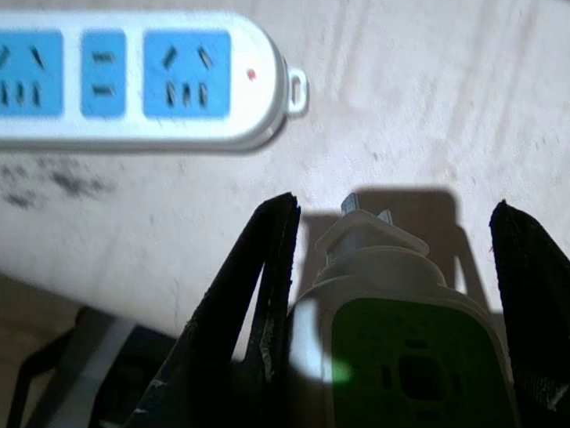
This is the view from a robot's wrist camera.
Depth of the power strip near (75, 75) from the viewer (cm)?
The power strip near (75, 75) sits about 20.9 centimetres away.
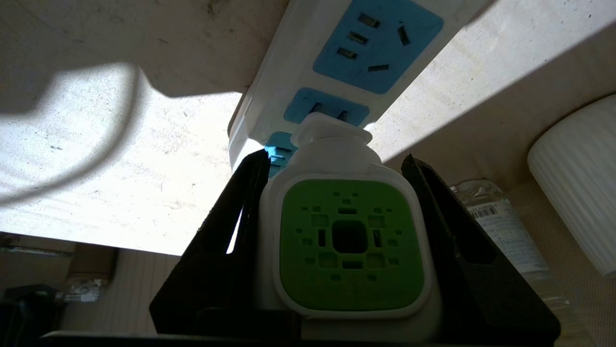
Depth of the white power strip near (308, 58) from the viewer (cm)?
The white power strip near (308, 58) sits about 11.5 centimetres away.
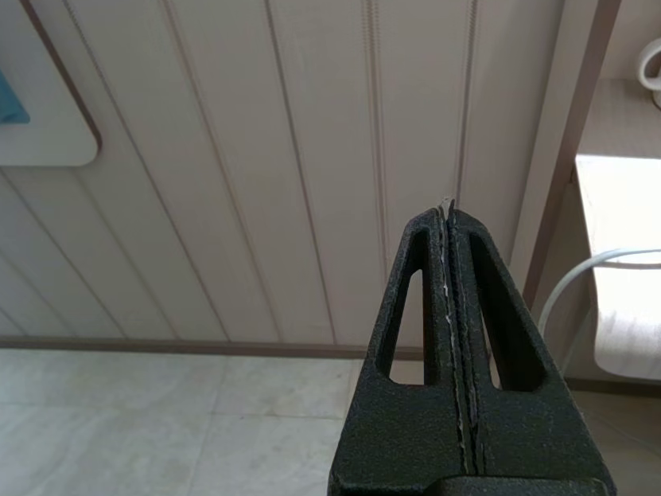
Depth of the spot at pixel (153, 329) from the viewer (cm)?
The spot at pixel (153, 329) sits about 114.8 centimetres away.
